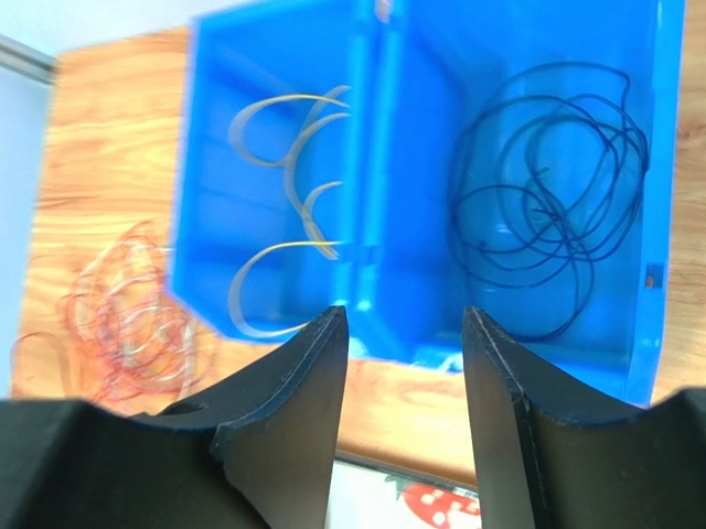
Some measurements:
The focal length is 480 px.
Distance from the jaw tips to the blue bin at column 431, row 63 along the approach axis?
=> 8.3 inches
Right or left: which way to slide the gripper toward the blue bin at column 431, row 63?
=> right
